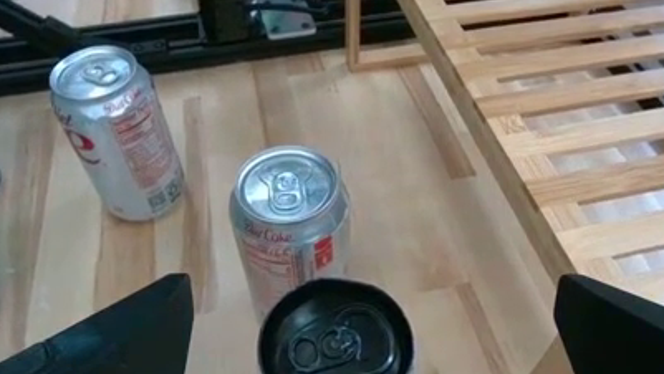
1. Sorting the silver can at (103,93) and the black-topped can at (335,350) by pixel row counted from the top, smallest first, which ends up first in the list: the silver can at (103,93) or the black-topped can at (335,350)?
the silver can
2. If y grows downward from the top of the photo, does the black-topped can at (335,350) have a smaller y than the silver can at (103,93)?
no
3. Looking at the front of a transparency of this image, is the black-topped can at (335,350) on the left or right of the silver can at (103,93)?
right
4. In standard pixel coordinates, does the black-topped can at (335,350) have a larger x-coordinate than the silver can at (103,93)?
yes
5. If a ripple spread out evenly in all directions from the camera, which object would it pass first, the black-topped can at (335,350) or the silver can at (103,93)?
the black-topped can
